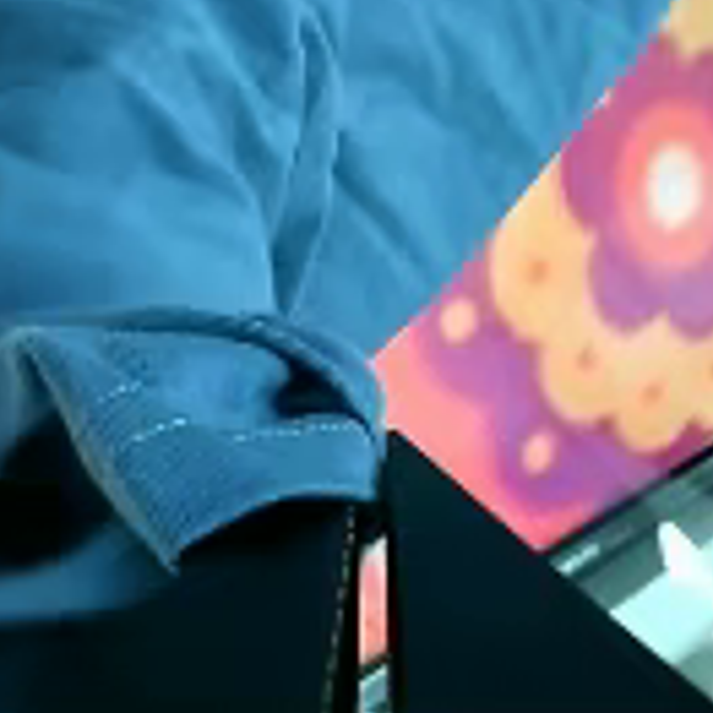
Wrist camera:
How far into the scene is the spot at pixel (683, 612), counting from the camera in centimetres? Round it.
56 cm
Estimate the distance that separates the spot at pixel (683, 612) and the spot at pixel (710, 361). Report lengths in centimetres. Round it.
11 cm
What's the distance from my viewpoint to the spot at pixel (628, 225) in centimetres? Round it.
52 cm
Can you tell how far the spot at pixel (710, 361) is from the camera in centimetres? Round it.
57 cm
Estimate the distance from the camera to the spot at pixel (672, 340). Report lengths in centimetres. Round it.
55 cm
What distance separates the spot at pixel (677, 574) from the spot at pixel (650, 639) in centimetres? Round it.
3 cm
